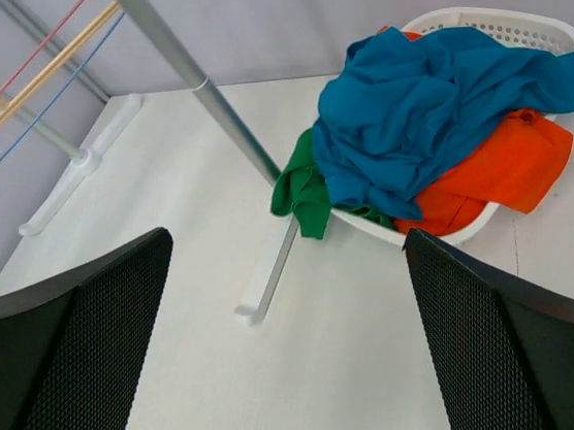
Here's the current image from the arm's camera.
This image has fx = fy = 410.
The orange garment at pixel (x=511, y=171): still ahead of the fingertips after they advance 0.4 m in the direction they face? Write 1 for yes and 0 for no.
0
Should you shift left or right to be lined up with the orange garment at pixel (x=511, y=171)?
right
